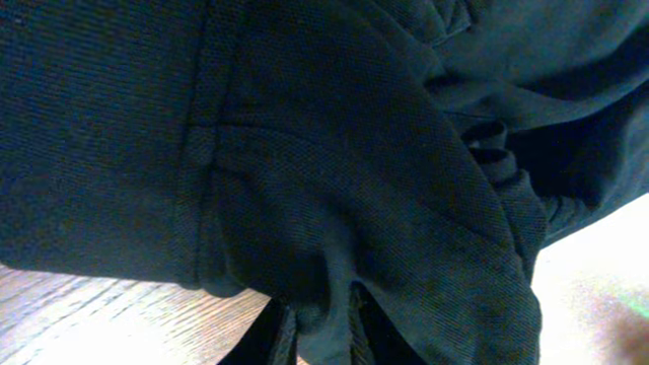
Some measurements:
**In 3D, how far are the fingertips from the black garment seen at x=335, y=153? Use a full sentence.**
The black garment seen at x=335, y=153 is located 0.044 m from the end effector's fingertips.

